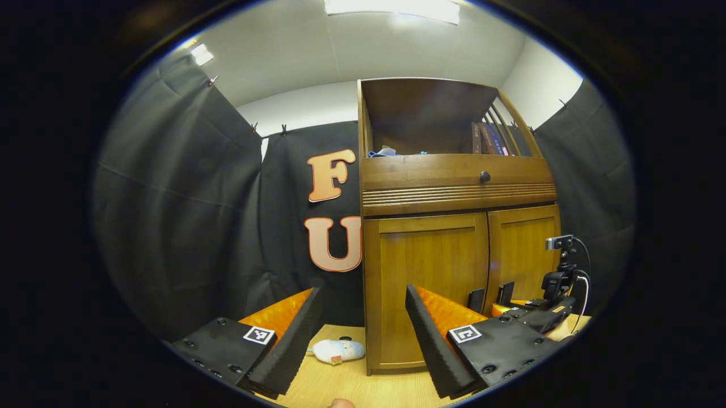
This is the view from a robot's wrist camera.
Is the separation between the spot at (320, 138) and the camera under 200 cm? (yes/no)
yes
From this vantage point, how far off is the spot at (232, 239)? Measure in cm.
68.8 cm
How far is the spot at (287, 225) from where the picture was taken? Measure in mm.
920 mm
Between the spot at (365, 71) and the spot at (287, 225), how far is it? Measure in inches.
79.2 in
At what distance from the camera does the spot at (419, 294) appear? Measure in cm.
12.5 cm
